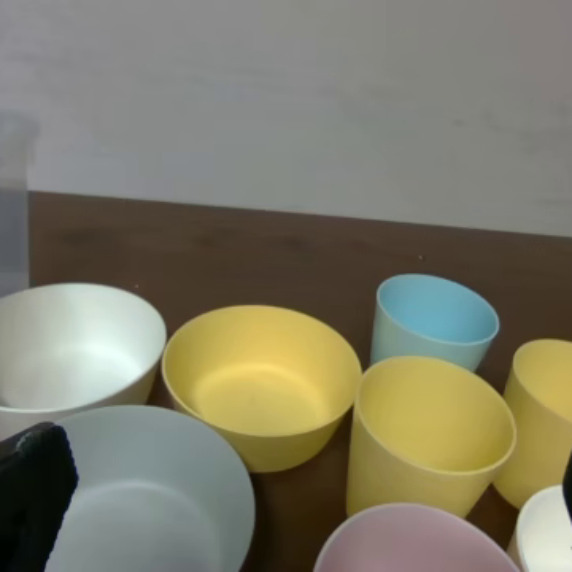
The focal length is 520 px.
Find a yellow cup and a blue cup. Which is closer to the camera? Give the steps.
Yellow cup: pixel (434, 431), depth: about 28.2 cm
Blue cup: pixel (437, 320), depth: about 35.4 cm
Comparison: 28.2 < 35.4
Answer: yellow cup
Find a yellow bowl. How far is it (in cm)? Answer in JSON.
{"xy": [261, 367], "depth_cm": 36.7}
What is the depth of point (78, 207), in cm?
55.2
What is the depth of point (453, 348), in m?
0.285
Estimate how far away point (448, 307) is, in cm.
34.9
